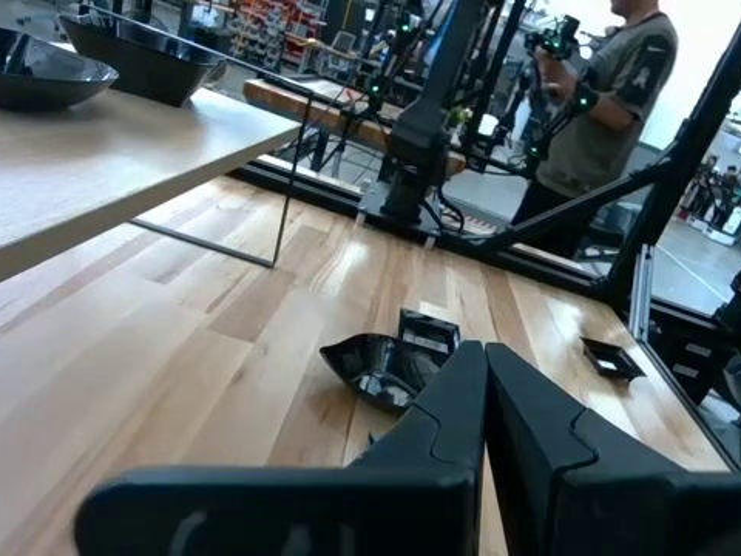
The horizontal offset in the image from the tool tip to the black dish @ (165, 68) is 20.0 centimetres left.
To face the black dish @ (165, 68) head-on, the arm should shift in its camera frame up.
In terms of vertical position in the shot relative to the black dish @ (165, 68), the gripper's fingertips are further down.
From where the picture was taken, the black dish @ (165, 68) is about 33.6 centimetres away.
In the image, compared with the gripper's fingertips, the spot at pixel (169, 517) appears lower.
